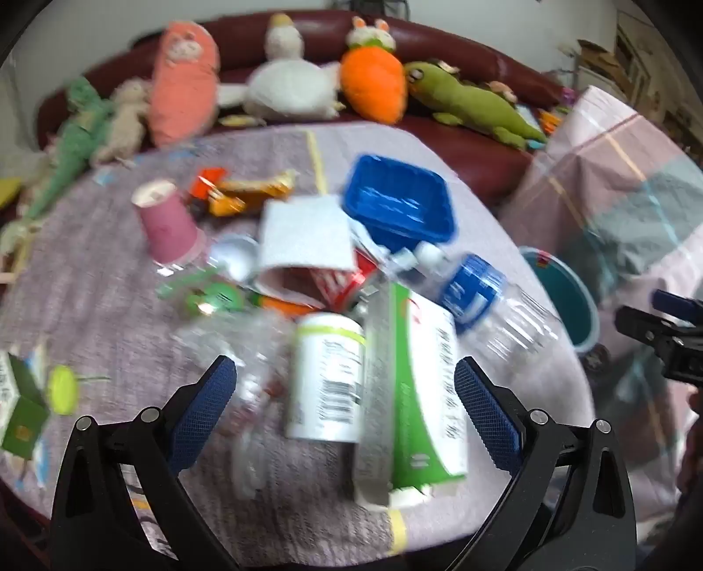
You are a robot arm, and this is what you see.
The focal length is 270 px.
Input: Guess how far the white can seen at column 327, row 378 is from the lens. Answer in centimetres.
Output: 15.5
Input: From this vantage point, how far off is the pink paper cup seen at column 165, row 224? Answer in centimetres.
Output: 22.9
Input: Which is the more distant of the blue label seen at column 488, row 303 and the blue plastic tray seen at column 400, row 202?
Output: blue plastic tray
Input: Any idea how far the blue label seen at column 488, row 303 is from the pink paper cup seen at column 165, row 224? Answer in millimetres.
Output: 313
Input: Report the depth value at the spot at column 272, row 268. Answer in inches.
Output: 7.5
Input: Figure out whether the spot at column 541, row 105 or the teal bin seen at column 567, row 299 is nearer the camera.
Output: teal bin seen at column 567, row 299
